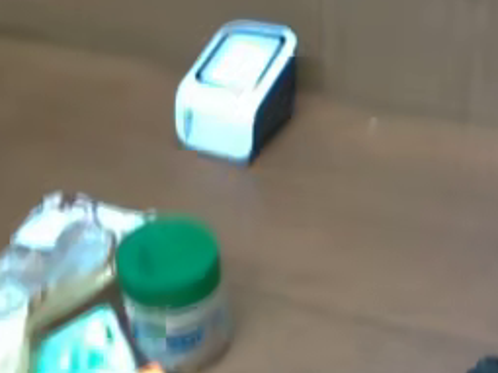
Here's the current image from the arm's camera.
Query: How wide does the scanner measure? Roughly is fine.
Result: 11 centimetres
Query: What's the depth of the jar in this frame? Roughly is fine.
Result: 38 centimetres
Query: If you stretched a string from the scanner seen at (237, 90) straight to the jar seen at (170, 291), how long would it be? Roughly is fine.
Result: 27 centimetres
